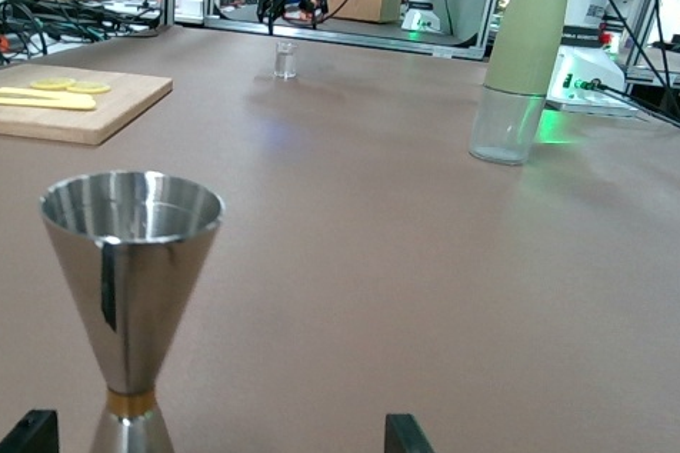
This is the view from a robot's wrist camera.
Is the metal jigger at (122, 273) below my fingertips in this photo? no
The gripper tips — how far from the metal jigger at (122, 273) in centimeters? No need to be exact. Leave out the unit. 6
